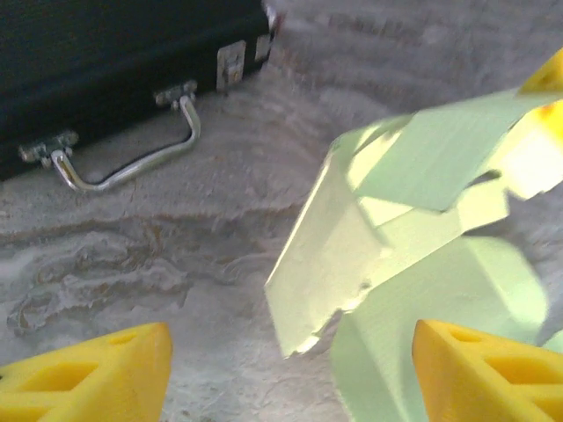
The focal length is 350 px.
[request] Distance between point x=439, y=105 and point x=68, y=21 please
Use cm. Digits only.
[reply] 33.5
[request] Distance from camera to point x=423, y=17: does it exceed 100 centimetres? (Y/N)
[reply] N
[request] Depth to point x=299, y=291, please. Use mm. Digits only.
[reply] 135
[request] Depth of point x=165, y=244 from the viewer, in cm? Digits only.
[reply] 24.2
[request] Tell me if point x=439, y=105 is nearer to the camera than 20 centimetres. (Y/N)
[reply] N
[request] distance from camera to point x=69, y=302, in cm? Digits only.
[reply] 21.4
